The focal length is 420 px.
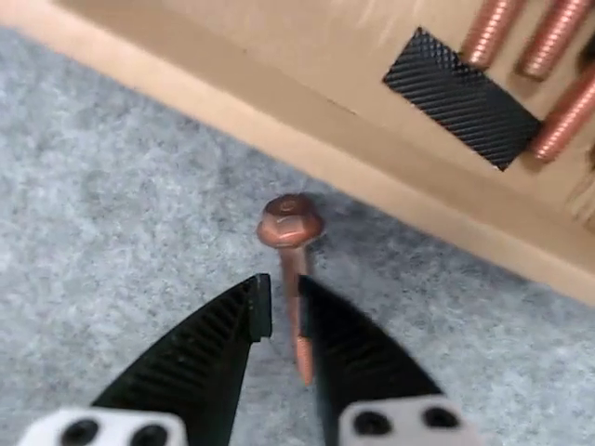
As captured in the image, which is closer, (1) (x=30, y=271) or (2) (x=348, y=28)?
(2) (x=348, y=28)

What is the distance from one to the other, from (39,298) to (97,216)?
0.041 metres

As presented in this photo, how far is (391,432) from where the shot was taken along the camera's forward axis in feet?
0.230

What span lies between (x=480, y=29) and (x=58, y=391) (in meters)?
0.197

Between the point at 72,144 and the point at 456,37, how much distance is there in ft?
0.384

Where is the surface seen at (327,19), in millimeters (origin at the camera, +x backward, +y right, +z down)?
(-116, 12, -54)

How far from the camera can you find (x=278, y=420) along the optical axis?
0.186 meters

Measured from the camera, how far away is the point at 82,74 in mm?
121

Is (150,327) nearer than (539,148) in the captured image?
No

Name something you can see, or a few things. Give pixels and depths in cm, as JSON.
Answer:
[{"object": "copper bolt", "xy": [290, 224], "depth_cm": 12.1}]

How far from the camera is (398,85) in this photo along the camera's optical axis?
0.122 meters

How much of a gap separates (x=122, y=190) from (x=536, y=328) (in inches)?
6.46

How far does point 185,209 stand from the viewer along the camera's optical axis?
0.463 feet

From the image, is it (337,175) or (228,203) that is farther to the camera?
(228,203)

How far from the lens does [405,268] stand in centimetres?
15.3

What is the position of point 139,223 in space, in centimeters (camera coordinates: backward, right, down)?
(-14.2, -4.9, 0.2)

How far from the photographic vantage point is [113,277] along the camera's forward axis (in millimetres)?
151

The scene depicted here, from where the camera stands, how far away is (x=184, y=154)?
0.133 metres
